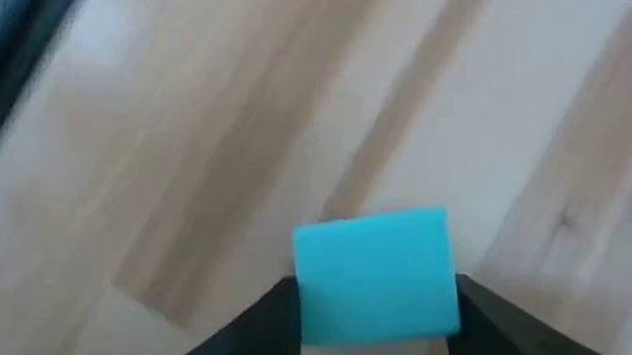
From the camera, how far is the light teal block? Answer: Approximately 3.7 inches
